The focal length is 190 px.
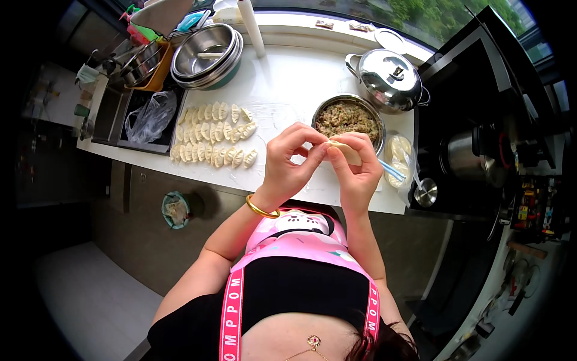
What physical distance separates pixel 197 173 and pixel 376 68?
0.712m

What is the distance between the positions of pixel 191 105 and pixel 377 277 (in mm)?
821

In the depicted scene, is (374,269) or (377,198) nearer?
(374,269)

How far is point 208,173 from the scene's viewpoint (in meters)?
0.602

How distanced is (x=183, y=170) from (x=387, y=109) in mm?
758

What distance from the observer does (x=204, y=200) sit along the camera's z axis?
128.1 cm

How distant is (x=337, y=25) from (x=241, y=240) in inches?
28.87

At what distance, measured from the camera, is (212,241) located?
1.061 feet

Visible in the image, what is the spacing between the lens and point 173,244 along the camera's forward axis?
4.630ft

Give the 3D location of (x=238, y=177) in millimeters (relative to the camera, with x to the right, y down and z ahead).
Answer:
(-198, 11, 609)

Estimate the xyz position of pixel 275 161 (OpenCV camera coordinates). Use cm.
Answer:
(-2.6, -1.6, 23.3)

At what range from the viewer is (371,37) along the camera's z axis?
0.496m

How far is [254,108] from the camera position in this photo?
0.614 m

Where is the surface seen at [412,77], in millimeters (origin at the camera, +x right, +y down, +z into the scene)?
(380, -319, 458)

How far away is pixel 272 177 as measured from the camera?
9.76 inches

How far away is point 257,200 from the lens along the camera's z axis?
0.277 m

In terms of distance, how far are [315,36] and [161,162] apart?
776mm

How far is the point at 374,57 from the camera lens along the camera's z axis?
0.488 metres

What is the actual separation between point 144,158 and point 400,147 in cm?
100.8
